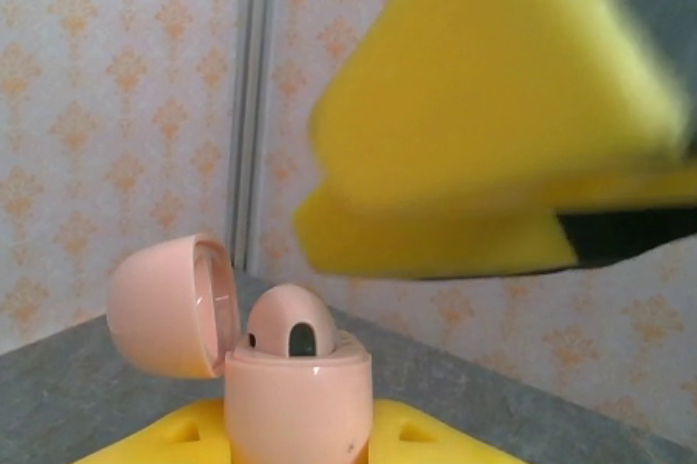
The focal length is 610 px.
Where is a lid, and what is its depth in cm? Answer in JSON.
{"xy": [173, 319], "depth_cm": 7.8}
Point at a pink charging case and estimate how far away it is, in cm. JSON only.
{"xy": [296, 373], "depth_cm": 7.3}
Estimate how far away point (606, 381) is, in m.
0.67
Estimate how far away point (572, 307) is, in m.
0.68
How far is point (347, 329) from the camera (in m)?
0.76
